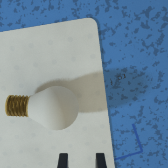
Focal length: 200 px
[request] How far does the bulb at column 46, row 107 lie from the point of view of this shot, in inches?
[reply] approx. 8.2 in
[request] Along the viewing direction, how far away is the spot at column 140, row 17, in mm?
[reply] approx. 230 mm
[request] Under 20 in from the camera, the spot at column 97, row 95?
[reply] yep
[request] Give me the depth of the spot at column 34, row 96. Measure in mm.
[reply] approx. 222 mm
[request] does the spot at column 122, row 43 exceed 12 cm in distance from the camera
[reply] yep
